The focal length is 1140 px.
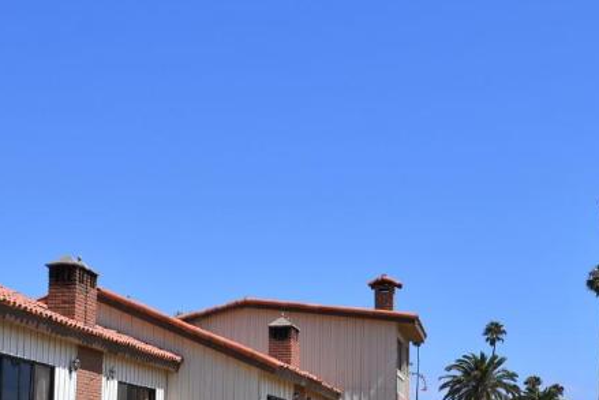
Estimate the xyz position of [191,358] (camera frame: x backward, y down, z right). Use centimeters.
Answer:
(-2596, 365, -248)

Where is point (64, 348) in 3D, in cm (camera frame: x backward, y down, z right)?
(-1926, 256, -403)

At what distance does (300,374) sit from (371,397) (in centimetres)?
665

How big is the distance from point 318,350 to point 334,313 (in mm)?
1348

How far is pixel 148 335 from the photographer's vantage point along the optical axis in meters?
25.7

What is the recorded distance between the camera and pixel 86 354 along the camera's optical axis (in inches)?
797

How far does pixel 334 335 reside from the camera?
36.6 metres

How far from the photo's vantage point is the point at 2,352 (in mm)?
16835

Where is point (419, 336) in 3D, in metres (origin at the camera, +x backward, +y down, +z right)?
(-38.71, 4.65, 4.06)

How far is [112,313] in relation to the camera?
25.6 meters

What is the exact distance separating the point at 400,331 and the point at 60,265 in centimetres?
1813

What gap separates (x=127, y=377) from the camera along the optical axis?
74.4 ft

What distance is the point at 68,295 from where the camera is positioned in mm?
20723

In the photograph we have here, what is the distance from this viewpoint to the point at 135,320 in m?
25.7

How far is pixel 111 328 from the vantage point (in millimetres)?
25435
